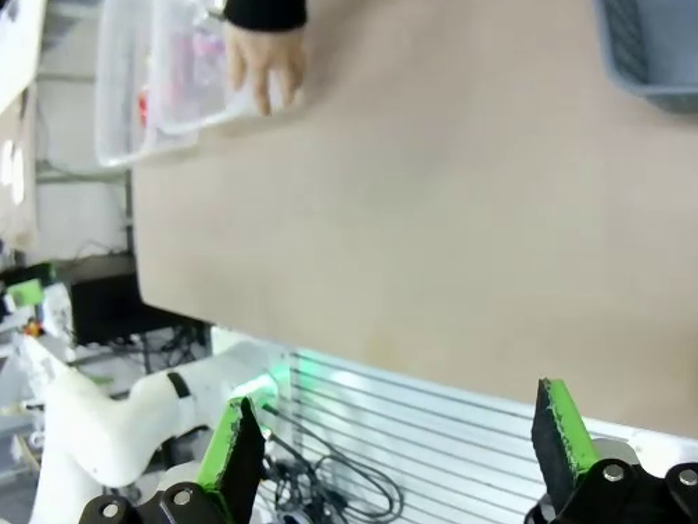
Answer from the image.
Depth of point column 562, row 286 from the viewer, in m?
0.416
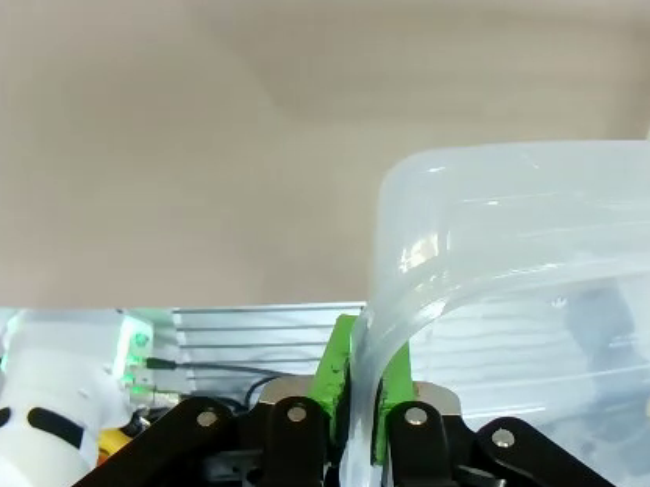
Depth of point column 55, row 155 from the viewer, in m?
0.353
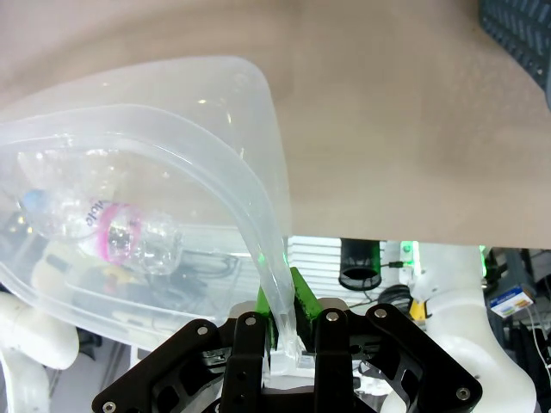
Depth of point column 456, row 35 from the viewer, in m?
0.195
